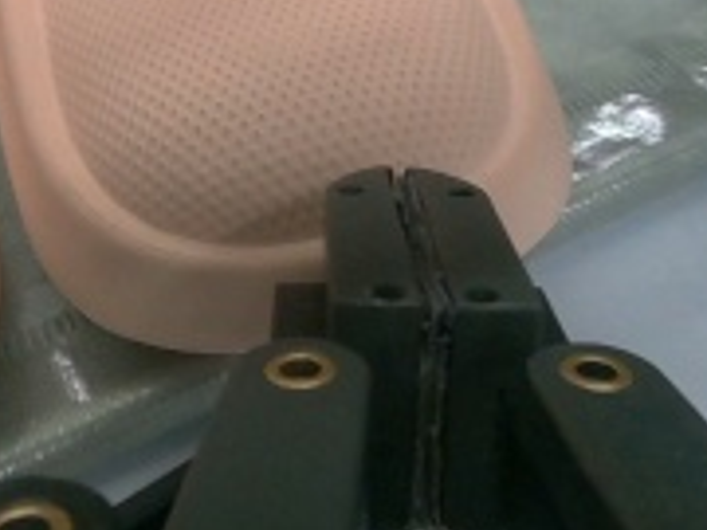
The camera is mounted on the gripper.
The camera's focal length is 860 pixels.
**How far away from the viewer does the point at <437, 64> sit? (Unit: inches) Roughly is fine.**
5 in

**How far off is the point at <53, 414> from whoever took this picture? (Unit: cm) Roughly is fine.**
13 cm

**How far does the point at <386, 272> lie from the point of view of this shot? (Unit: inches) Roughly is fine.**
3 in

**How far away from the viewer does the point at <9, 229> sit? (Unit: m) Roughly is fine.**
0.15 m

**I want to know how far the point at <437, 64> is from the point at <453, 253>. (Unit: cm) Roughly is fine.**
5 cm

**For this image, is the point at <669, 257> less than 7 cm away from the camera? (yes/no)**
No

